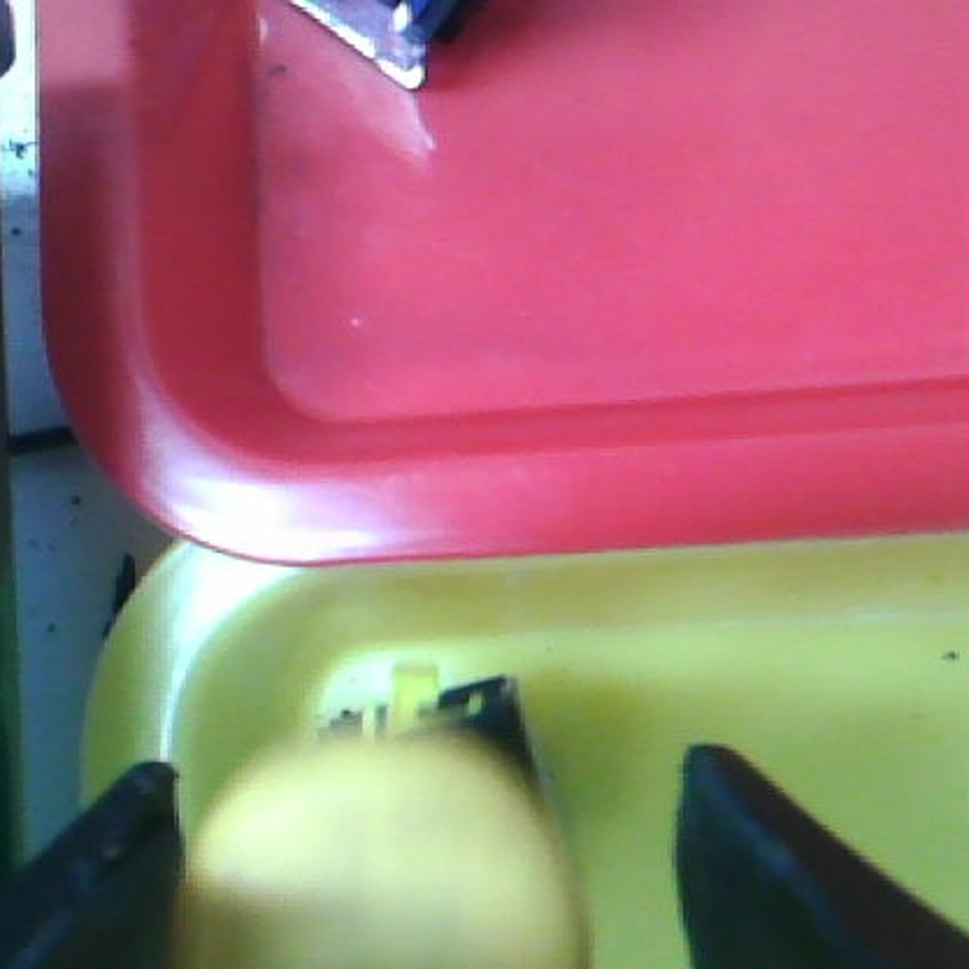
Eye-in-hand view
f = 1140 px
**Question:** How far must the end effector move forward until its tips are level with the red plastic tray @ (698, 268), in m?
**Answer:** 0.083 m from the fingertips.

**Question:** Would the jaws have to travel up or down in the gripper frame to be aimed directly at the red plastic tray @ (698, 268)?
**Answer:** Go up.

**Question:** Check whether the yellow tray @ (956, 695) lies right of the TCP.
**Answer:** yes

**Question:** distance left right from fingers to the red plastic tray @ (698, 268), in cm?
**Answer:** Should be 3.9 cm to the right.

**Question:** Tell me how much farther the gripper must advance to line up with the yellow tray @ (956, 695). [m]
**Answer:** Close to 0.053 m.

